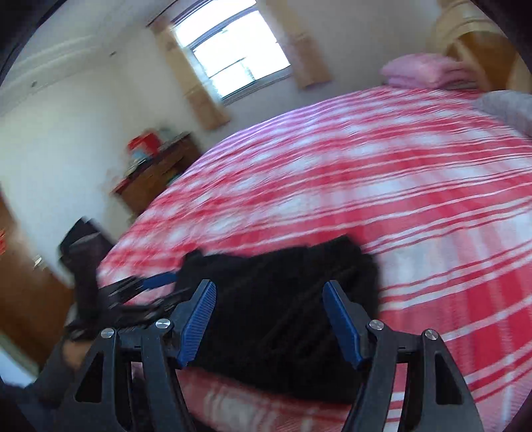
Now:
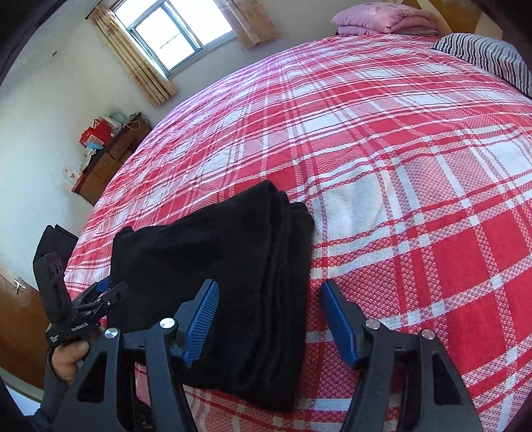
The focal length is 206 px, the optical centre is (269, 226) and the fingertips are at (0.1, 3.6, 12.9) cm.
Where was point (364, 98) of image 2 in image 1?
[420, 167]
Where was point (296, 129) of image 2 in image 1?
[362, 191]
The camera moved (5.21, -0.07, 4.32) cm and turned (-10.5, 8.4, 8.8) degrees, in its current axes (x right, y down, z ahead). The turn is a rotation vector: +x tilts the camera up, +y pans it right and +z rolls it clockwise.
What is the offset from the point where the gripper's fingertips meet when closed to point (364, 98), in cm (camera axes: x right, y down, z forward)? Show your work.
Match in image 1: (420, 167)
Lens distortion: too large to triangulate
Depth by eye ≈ 21.2 cm
Right of the camera ≈ 12.7 cm
Down from the camera ≈ -17.2 cm
From the fingertips = (right, down, depth) - fingertips = (12.7, -17.2, 21.2) - (0.1, 3.6, 12.9) = (12.6, -20.8, 8.3) cm
Would closing now pinch that exact spot? no
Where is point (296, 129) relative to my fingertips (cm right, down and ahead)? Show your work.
Match in image 1: (362, 191)
Lens distortion: too large to triangulate
Depth by eye ≈ 23.3 cm
Right of the camera ≈ 3.3 cm
Down from the camera ≈ -12.1 cm
From the fingertips = (right, down, depth) - fingertips = (3.3, -12.1, 23.3) - (0.1, 3.6, 12.9) = (3.2, -15.7, 10.4) cm
Would closing now pinch that exact spot? no
